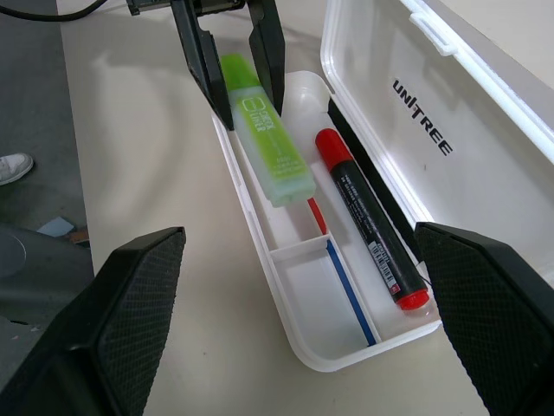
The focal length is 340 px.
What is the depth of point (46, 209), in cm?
97.5
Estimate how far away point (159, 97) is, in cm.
27.1
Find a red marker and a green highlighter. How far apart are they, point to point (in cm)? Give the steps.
Red marker: at (401, 276), depth ≈ 17.9 cm
Green highlighter: at (283, 173), depth ≈ 16.3 cm
Gap in the image plane ≈ 8.2 cm
Depth gap = 17.9 − 16.3 = 1.6 cm
Distance = √(gap in the image plane² + depth gap²) = √(8.2² + 1.6²) = 8.4 cm
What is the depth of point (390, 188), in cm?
20.7
